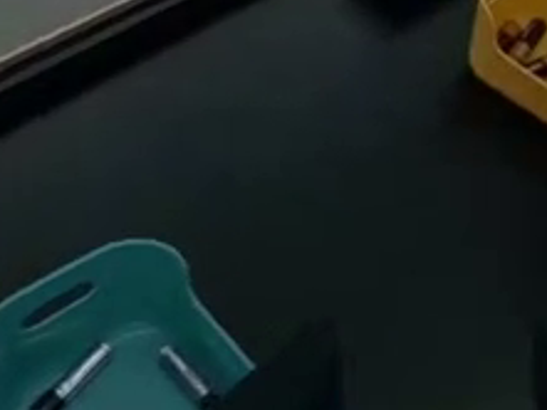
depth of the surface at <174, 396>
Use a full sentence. From the viewpoint of this photo, the surface at <174, 396> is 37.6 centimetres away.
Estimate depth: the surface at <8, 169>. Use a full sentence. Relative to the camera, the surface at <8, 169> sits at a depth of 45.1 centimetres.
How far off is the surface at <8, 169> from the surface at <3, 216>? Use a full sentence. The 3D distance between the surface at <3, 216> and the surface at <8, 169> comes to 3.1 centimetres.
